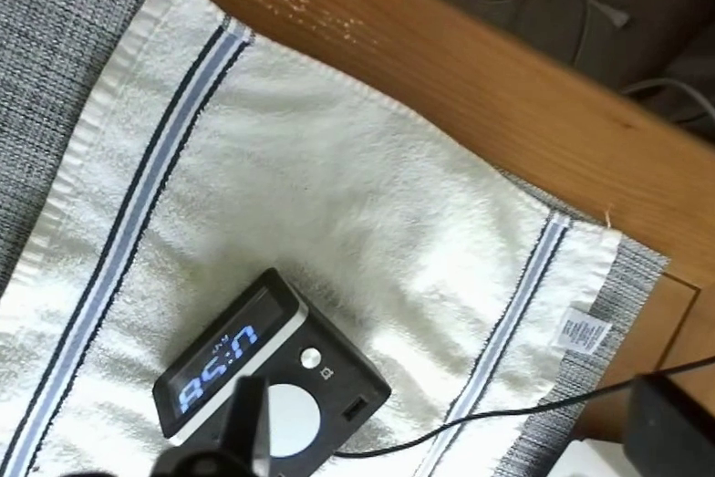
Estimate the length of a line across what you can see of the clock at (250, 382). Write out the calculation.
True span ~ 9.9 cm
Endpoints: (201, 333), (326, 459)
Span in pixels = sqrt((326 - 201)**2 + (459 - 333)**2) = 177 px
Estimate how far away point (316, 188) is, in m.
0.376
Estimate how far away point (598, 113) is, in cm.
39.6
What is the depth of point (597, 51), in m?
1.065
